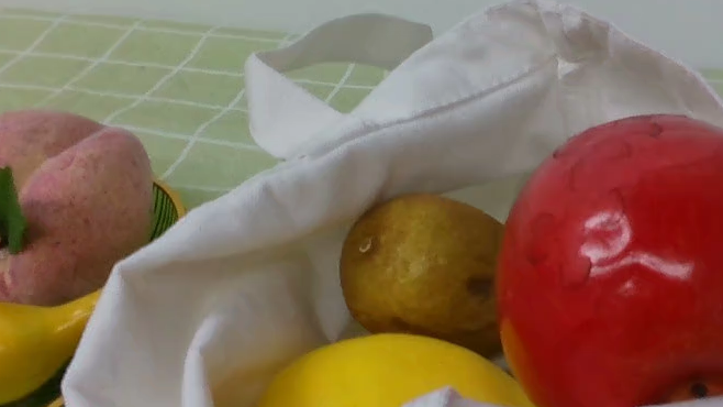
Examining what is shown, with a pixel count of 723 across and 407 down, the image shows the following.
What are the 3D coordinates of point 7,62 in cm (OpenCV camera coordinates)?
(-20.5, -8.2, 62.4)

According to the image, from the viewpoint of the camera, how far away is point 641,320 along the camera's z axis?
211 mm

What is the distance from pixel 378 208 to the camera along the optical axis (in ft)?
1.01

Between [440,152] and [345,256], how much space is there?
0.146 feet

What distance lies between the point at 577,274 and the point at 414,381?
0.235 feet

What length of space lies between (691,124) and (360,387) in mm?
112

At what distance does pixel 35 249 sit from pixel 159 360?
11.9 cm

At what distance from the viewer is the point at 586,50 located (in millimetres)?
320

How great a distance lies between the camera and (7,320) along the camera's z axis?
335 mm

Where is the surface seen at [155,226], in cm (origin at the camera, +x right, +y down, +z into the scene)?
(-8.0, 0.9, 40.6)

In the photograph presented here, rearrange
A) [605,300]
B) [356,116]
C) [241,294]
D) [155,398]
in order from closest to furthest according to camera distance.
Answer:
[605,300] < [155,398] < [241,294] < [356,116]

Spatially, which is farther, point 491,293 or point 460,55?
point 460,55

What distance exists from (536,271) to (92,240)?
19.7 cm

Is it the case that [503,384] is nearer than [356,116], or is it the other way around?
[503,384]

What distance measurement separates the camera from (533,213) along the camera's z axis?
0.780 ft

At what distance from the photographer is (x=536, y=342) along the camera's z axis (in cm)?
22.9

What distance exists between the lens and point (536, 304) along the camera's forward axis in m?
0.23

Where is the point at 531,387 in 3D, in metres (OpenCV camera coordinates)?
(0.041, 0.045, 0.238)

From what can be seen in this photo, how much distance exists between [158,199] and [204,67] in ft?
0.68

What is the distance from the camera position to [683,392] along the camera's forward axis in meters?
0.22

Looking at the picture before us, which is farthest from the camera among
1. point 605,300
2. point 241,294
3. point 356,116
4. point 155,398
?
point 356,116

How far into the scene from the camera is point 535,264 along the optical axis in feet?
0.75

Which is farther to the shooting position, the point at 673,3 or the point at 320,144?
the point at 673,3
